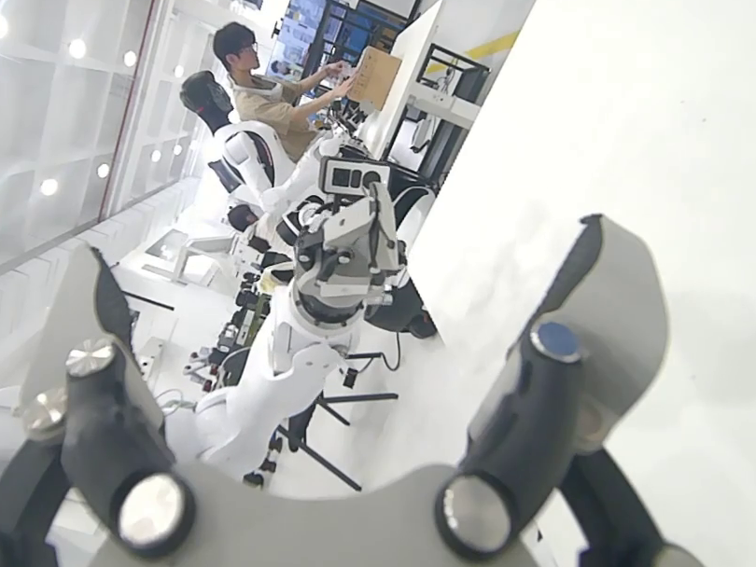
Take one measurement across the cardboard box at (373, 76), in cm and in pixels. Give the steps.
Physical span ≈ 21.2 cm
Endpoints: (363, 102), (383, 52)
Span in pixels = √((383 - 363)² + (102 - 52)²) = 54 px
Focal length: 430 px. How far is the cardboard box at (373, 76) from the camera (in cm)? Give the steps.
Depth = focal length · physical span / span in pixels = 430 · 21.2 / 54 = 168.8 cm
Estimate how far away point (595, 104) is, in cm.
37.7
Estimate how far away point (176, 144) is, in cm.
544.1
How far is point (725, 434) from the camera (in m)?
0.196
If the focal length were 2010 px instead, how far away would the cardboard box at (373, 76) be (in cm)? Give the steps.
Depth = focal length · physical span / span in pixels = 2010 · 21.2 / 54 = 789.1 cm
